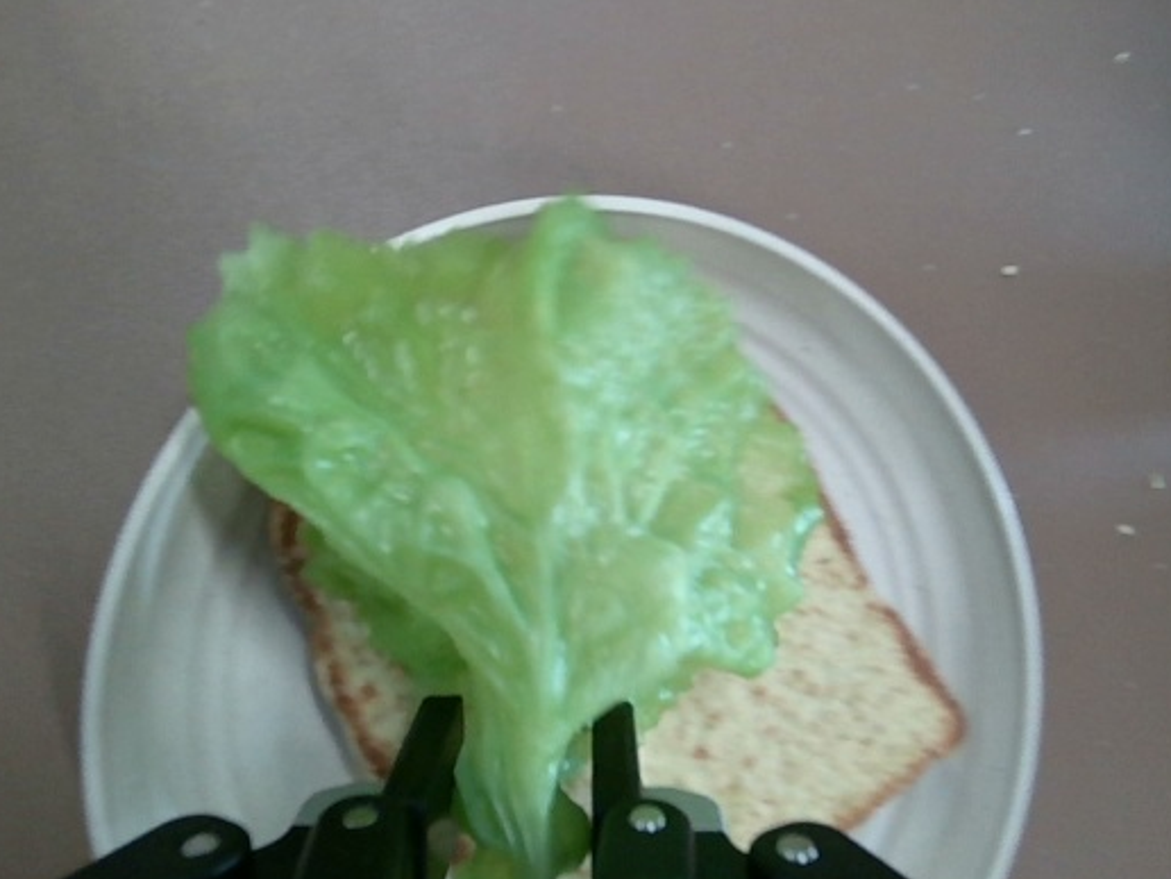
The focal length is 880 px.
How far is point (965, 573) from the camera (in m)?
0.206
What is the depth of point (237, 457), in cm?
13.8
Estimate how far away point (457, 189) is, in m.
0.200
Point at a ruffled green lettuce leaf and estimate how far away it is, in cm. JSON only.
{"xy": [518, 478], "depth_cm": 13.7}
